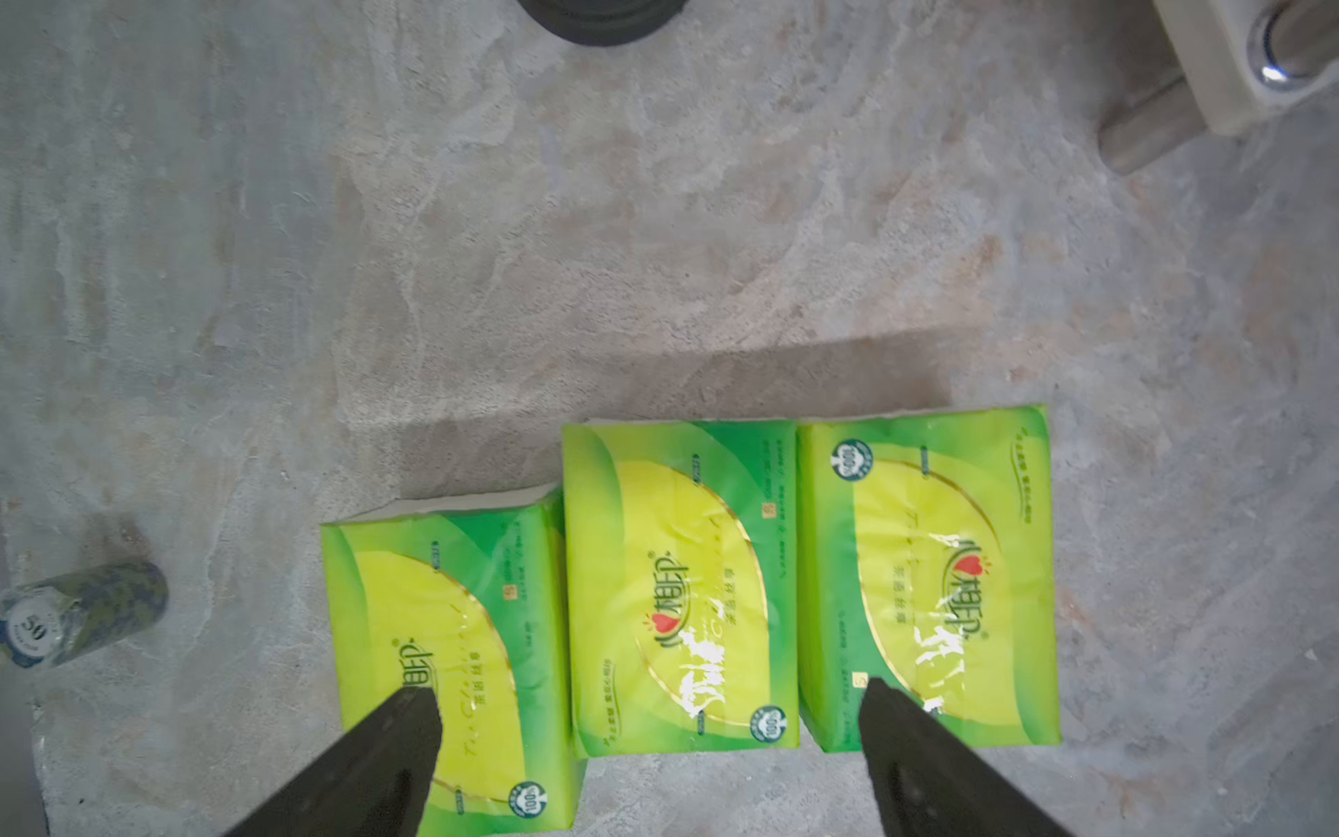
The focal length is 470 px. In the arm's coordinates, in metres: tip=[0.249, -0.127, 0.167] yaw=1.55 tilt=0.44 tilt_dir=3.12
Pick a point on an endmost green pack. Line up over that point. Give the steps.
Endmost green pack: pixel (927, 585)
Spot straight below the gripper: (651, 569)
Offset right in the picture ~ 0.108 m
Offset up in the picture ~ -0.006 m
Picture right, in the arm's axes = (cos(yaw), sin(yaw)) = (cos(1.55), sin(1.55)) = (0.021, 1.000)
Picture up, in the arm's axes = (-sin(yaw), cos(yaw)) = (-1.000, 0.021)
Move = offset right * picture right + offset up * picture up = 0.108 * (0.021, 1.000) + (-0.006) * (-1.000, 0.021) = (0.008, 0.108) m
Target = tip + move = (0.249, -0.127) + (0.008, 0.108) = (0.257, -0.019) m
Distance to move = sqrt(0.008**2 + 0.108**2) = 0.108 m
Already lined up (within 0.02 m)? 0.108 >= 0.02, so no
